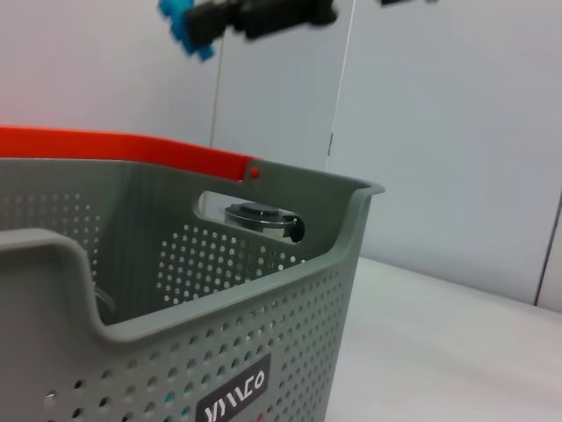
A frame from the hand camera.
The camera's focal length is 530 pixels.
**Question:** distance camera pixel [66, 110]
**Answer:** 46.6cm

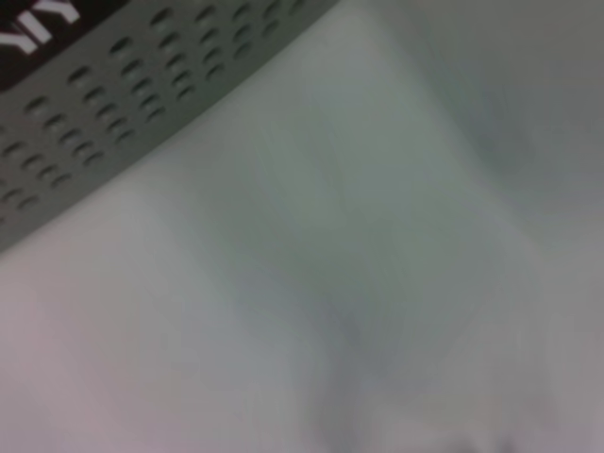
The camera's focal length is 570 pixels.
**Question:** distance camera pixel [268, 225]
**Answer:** 19.7cm

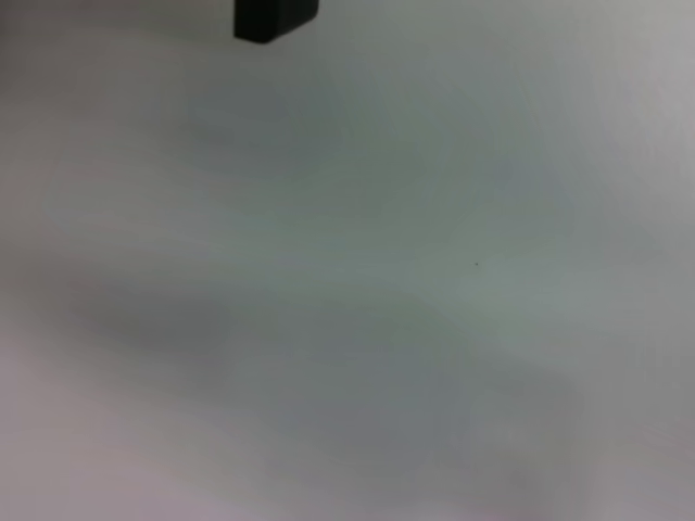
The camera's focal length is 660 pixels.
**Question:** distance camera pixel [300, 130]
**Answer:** 20.9cm

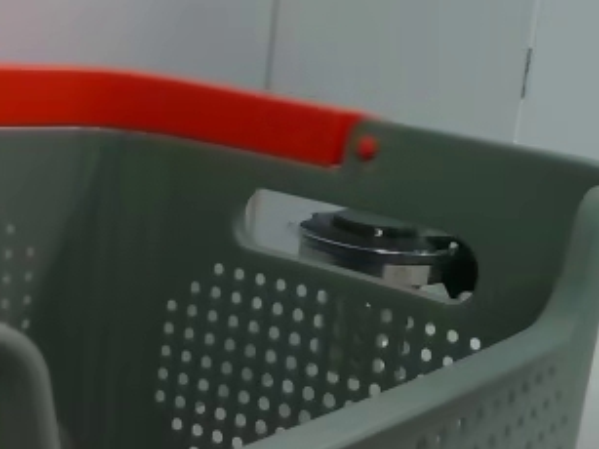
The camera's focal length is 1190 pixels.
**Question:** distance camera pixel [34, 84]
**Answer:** 47.3cm

